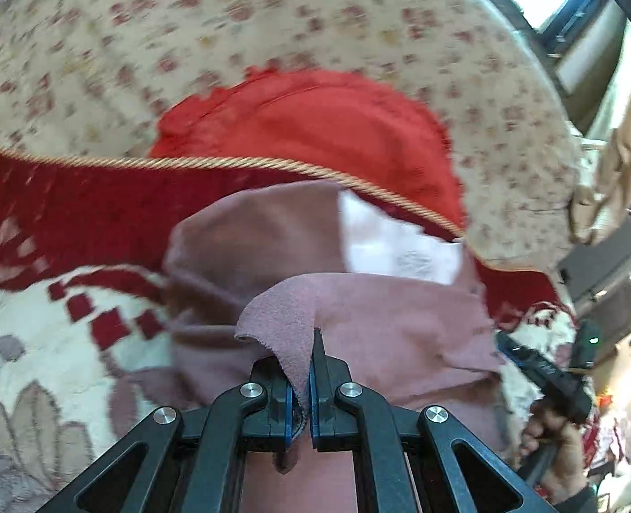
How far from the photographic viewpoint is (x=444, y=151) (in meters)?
0.313

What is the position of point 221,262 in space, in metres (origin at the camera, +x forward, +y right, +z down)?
(0.190, -0.067, 0.004)

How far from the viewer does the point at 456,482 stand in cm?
4.2

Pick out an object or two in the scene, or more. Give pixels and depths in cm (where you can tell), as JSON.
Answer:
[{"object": "dusty pink garment", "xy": [391, 319]}, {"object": "red frilled garment", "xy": [324, 130], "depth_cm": 23.4}]

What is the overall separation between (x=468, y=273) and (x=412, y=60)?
31.0 cm

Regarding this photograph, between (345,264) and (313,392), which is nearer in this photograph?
(313,392)

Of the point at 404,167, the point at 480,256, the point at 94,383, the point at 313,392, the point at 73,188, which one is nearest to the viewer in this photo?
the point at 313,392

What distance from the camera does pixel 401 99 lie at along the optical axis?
0.282 metres

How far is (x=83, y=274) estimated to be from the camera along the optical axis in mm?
161

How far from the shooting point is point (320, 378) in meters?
0.088

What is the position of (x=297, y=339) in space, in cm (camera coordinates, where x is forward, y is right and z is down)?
(10.8, -0.7, 3.3)

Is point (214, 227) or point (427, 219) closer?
point (214, 227)

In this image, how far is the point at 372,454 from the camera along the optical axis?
53 mm

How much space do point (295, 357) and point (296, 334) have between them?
12 mm

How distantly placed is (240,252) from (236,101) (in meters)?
0.149

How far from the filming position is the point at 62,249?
0.517ft

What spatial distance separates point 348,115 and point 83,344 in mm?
291

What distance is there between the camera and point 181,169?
20.4cm
